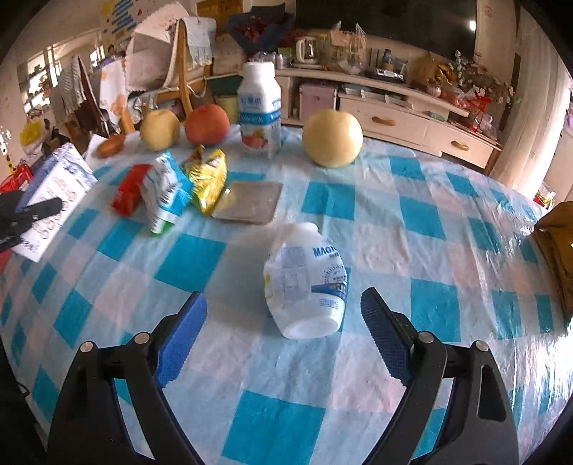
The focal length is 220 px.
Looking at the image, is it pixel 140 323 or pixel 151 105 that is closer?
pixel 140 323

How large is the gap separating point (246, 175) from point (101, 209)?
0.744 feet

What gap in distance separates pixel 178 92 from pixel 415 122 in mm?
1466

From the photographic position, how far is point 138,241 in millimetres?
200

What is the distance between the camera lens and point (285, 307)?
12.9cm

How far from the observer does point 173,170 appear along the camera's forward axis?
0.676 ft

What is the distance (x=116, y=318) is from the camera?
0.467ft

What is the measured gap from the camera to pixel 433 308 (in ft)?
0.48

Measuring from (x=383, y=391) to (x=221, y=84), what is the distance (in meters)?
1.69

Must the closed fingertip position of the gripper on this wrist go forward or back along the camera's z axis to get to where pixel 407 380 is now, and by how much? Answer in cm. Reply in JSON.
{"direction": "back", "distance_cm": 7.5}

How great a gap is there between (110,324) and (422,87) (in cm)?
159.6

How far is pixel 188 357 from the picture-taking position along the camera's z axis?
0.423 ft

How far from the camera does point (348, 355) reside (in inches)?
5.12

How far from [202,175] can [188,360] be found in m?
0.18

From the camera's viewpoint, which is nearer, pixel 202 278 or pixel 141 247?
pixel 202 278

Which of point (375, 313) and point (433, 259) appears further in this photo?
point (433, 259)

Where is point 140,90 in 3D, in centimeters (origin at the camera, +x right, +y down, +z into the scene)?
(-99.8, -100.0, 103.6)

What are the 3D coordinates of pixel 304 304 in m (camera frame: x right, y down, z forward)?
(0.013, 0.043, 0.128)

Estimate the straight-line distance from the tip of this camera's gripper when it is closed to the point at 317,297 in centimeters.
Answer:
2.0

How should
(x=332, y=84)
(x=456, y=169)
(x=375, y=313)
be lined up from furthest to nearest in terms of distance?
(x=332, y=84)
(x=456, y=169)
(x=375, y=313)

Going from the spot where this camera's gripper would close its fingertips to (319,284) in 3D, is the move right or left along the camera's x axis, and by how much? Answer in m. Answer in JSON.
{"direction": "right", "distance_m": 0.022}

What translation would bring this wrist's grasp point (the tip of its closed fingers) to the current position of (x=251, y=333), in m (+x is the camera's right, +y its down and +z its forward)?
(-0.024, 0.035, 0.014)

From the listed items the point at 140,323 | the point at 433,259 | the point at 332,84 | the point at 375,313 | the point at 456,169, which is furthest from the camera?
the point at 332,84

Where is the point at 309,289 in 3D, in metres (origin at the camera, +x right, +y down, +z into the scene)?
(0.017, 0.036, 0.139)

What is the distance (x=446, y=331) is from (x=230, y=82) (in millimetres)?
1630

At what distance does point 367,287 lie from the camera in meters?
0.16

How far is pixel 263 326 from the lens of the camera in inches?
5.80
